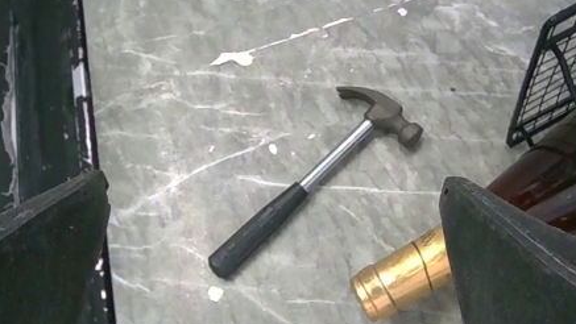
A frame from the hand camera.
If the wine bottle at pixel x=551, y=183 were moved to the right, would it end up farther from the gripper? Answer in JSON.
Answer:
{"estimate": true}
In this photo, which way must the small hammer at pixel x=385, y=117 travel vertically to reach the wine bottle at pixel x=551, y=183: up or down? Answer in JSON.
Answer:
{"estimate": "down"}
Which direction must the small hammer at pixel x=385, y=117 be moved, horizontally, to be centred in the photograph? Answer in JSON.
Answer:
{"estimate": "left"}
